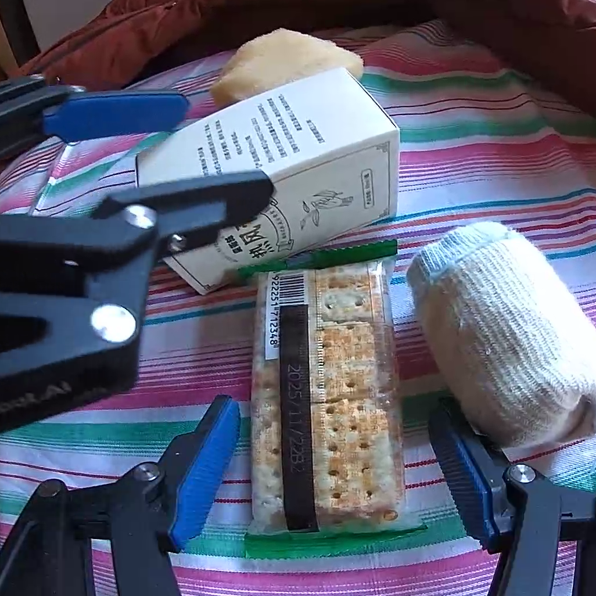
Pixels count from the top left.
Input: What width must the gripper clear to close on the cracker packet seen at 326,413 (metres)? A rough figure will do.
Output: 0.05 metres, roughly.
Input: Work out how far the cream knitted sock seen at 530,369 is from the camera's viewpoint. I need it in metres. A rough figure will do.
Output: I'd estimate 0.08 metres.
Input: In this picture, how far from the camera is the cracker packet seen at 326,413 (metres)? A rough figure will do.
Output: 0.11 metres or so.
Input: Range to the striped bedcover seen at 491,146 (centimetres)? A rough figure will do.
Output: The camera is 16 centimetres from the striped bedcover seen at 491,146.
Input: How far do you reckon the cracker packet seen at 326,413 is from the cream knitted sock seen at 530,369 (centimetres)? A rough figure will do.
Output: I'd say 6 centimetres.
